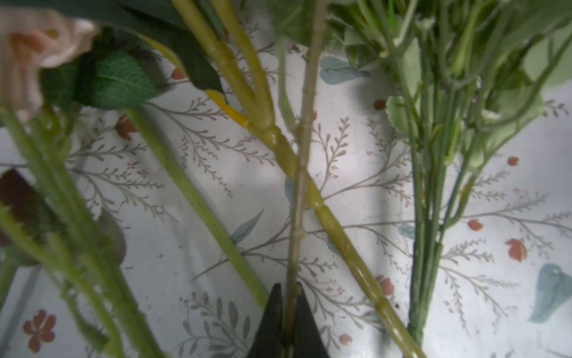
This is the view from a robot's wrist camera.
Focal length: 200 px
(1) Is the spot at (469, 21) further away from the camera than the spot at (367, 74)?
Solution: Nope
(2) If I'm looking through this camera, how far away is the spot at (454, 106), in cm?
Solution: 8.2 cm
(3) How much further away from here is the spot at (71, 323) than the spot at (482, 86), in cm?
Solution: 2.1 cm
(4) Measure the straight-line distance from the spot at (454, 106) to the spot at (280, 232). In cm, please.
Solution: 9.4 cm
